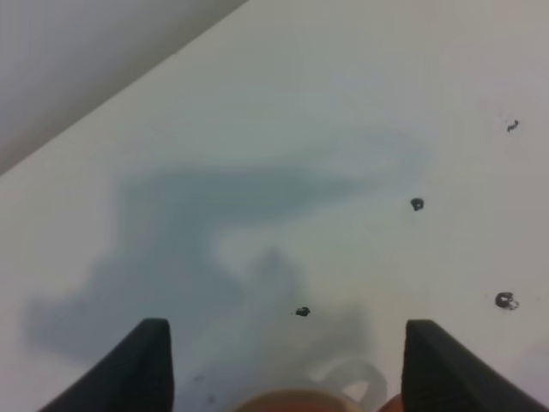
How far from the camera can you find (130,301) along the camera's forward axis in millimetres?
314

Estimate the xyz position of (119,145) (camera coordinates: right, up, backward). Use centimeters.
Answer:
(-10.7, 4.0, -36.9)

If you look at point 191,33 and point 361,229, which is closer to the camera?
point 361,229

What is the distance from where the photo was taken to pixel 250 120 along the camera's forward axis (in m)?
0.358

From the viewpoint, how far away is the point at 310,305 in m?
0.293

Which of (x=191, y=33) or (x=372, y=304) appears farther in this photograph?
(x=191, y=33)

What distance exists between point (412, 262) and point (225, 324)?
111 mm

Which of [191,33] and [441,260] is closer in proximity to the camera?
[441,260]

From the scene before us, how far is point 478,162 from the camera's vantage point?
0.312 metres

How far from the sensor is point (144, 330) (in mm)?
111

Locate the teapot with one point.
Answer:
(287, 402)

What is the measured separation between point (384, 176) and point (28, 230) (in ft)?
0.773

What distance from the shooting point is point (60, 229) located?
34.6 centimetres

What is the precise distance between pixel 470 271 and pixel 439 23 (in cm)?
18.2

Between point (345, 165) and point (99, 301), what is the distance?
0.566 ft

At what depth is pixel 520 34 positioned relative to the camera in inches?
13.82

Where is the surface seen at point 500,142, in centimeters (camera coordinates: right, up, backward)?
(13.8, 3.5, -31.6)

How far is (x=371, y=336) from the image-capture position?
28.0cm
